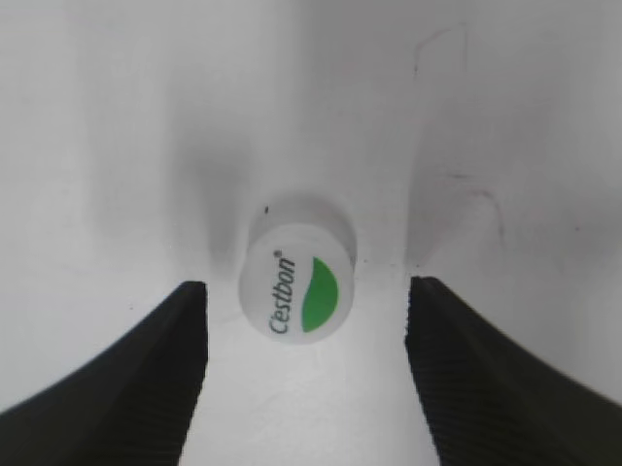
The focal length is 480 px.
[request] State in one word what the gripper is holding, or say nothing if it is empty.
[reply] Nothing
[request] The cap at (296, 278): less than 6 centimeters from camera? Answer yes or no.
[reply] no
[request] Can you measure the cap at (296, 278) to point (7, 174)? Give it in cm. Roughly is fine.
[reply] 8 centimeters
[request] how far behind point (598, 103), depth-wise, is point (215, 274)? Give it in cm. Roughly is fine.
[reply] 2 centimeters
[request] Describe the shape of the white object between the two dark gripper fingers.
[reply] It looks round, like a short disc.
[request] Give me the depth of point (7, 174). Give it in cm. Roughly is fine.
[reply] 13 centimeters
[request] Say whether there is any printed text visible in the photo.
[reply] Yes, there is printed text in the photo.
